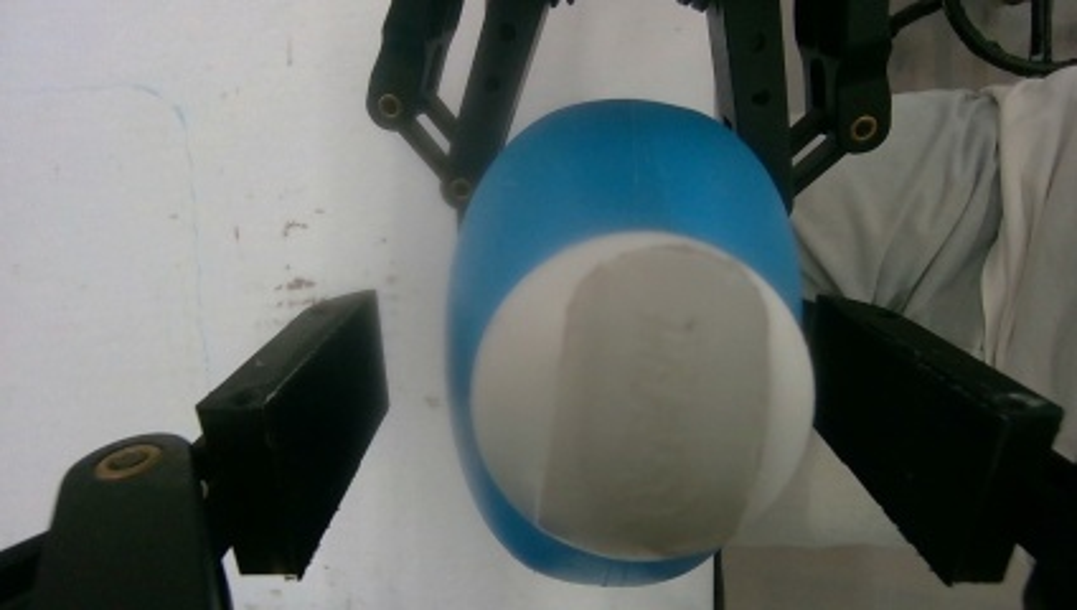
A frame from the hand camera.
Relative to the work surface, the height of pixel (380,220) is 0.000 m.
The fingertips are 0.201 m off the work surface.
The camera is 0.313 m above the work surface.
